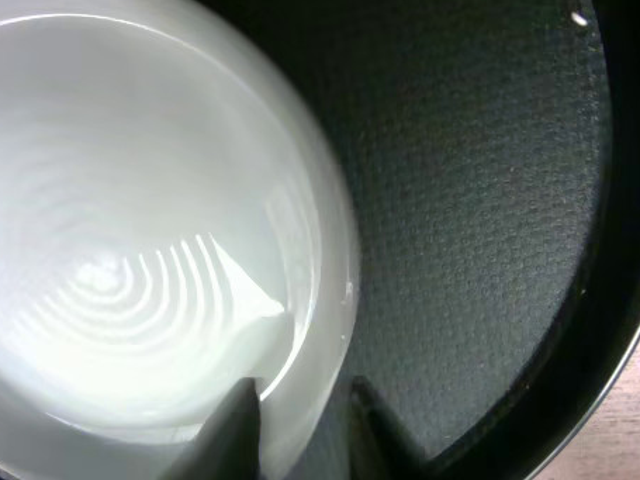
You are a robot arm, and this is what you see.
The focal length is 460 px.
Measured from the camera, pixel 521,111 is 7 inches away.
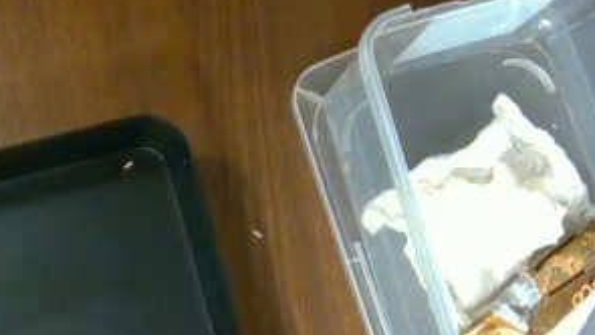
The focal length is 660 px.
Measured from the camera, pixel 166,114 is 15 inches away.
